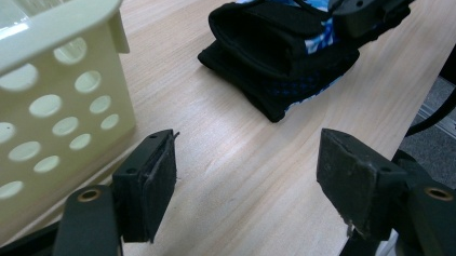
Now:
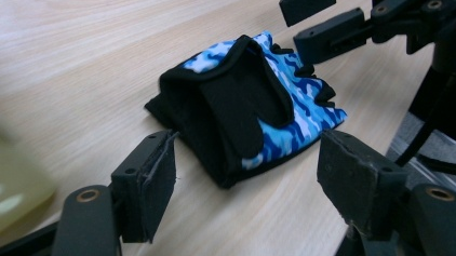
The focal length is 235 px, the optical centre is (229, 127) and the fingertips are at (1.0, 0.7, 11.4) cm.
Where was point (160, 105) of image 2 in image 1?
[212, 52]
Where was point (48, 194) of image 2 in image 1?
[128, 127]
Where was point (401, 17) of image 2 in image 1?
out of view
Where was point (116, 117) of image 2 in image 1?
[174, 68]
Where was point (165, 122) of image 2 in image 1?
[219, 68]
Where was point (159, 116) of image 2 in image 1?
[211, 64]
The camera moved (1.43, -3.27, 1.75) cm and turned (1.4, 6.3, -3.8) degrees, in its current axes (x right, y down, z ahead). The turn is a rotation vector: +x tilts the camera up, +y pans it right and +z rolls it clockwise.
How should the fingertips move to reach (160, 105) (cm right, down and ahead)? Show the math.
In image 1: (212, 52)
Lens distortion: small
Without the rotation = (212, 52) rotated by (-1.4, -6.3, 3.8) degrees = (191, 56)
Parallax in y = 56 − 105 = -49 px
Pixels from centre = 56 − 127 = -71 px
Depth = (focal length × move down − pixels from centre × move ahead) ÷ parallax = (235 × (-3.27) − (-71) × 1.75) ÷ (-49) = (-768.45 − (-124.25)) ÷ (-49) = -644.2 ÷ (-49) = 13.1 cm
Right of the camera = (x − centre x) × depth ÷ focal length = (160 − 229) × 13.1 ÷ 235 = -3.8 cm
Down from the camera = (y − centre y) × depth ÷ focal length = (105 − 127) × 13.1 ÷ 235 = -1.2 cm
From the fingertips = (right, down, depth) − fingertips = (-3.8, -1.2, 13.1) − (1.0, 0.7, 11.4) = (-4.8, -1.9, 1.7) cm
Would the fingertips close on that exact spot? no
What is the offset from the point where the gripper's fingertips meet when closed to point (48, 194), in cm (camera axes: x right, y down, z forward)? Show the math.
In image 1: (128, 127)
Lens distortion: small
Without the rotation = (128, 127) rotated by (-1.4, -6.3, 3.8) degrees = (96, 125)
Parallax in y = 125 − 194 = -69 px
Pixels from centre = 125 − 127 = -2 px
Depth = (focal length × move down − pixels from centre × move ahead) ÷ parallax = (235 × (-3.27) − (-2) × 1.75) ÷ (-69) = (-768.45 − (-3.5)) ÷ (-69) = -764.95 ÷ (-69) = 11.1 cm
Right of the camera = (x − centre x) × depth ÷ focal length = (48 − 229) × 11.1 ÷ 235 = -8.5 cm
Down from the camera = (y − centre y) × depth ÷ focal length = (194 − 127) × 11.1 ÷ 235 = 3.2 cm
From the fingertips = (right, down, depth) − fingertips = (-8.5, 3.2, 11.1) − (1.0, 0.7, 11.4) = (-9.5, 2.5, -0.3) cm
Would the fingertips close on that exact spot? no
